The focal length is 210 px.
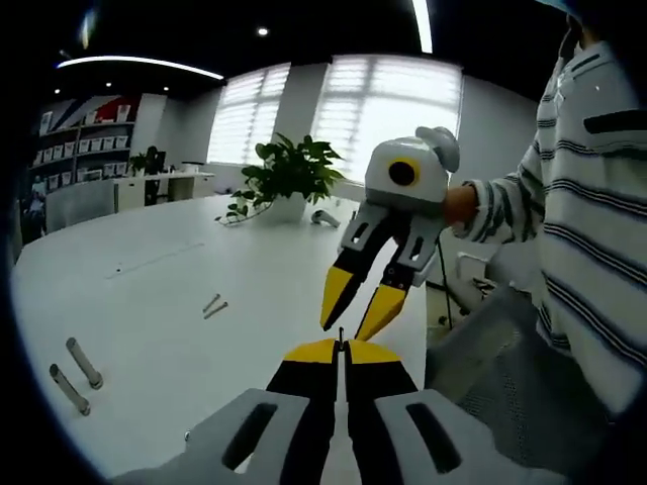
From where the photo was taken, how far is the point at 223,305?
30.7cm

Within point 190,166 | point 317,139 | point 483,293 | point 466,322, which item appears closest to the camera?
point 466,322

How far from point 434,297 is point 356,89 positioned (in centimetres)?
260.9

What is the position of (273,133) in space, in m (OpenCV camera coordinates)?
(-0.902, -1.591, 2.598)

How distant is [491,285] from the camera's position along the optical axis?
121.9cm

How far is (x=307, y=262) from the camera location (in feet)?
1.75

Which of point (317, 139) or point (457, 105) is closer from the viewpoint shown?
point (457, 105)

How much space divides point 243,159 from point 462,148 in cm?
310.1

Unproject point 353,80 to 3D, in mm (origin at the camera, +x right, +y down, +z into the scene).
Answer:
(193, -2098, 2079)

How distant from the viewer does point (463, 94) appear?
1.65 m

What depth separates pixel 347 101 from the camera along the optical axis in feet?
7.17

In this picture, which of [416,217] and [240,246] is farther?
[240,246]

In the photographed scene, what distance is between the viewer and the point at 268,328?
0.29 meters

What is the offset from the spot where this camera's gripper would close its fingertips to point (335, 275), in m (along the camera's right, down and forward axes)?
(-0.006, -0.036, 0.055)

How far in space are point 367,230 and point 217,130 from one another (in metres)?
4.18

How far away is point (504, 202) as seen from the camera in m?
0.24

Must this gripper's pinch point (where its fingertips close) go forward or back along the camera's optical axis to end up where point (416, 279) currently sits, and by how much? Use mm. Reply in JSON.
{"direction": "forward", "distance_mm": 47}

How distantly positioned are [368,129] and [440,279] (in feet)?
6.37

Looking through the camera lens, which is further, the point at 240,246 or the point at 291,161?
the point at 291,161

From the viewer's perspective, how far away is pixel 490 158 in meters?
1.76

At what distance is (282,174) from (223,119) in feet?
11.55

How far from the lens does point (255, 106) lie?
2691 mm

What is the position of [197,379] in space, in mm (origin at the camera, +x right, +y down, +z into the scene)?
(-160, 151, 170)

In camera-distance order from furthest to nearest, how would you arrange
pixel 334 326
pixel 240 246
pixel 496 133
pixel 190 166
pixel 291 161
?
pixel 190 166, pixel 496 133, pixel 291 161, pixel 240 246, pixel 334 326

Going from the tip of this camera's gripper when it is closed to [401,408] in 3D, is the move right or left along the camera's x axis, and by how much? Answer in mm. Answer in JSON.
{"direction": "right", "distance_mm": 16}

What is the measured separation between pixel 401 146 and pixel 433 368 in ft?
1.01

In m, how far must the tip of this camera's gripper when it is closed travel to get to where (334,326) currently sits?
0.22
